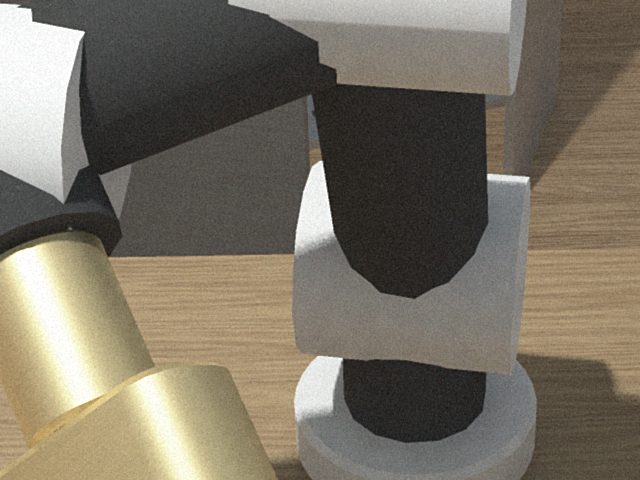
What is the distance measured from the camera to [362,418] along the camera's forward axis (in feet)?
3.128

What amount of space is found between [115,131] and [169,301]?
1.339 feet

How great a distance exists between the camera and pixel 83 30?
699mm

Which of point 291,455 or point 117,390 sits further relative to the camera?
point 291,455

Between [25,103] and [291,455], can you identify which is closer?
[25,103]

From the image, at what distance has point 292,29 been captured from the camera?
0.694 m

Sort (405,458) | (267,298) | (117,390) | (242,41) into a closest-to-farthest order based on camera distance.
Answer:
(117,390) < (242,41) < (405,458) < (267,298)

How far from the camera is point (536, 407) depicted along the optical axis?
101.6 centimetres

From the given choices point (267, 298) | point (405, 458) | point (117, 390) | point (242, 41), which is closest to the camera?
point (117, 390)

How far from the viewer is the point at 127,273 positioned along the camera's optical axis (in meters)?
1.133

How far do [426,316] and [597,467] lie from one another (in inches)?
6.59

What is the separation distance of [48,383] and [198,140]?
1.069 metres

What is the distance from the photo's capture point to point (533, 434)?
970mm

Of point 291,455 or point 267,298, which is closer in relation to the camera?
point 291,455

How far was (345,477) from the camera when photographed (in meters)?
0.939

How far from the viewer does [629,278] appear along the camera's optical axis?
111.2 cm

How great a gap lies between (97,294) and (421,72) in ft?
0.517

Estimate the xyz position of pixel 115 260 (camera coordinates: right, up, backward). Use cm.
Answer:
(-13.5, -1.4, -114.5)

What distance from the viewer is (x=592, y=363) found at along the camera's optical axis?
41.19 inches

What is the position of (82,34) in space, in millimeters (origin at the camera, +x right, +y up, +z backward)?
(-95, 82, -697)

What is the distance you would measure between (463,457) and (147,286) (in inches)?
10.99

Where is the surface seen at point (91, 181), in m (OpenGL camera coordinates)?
(-0.094, 0.024, -0.712)

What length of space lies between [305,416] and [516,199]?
7.11 inches
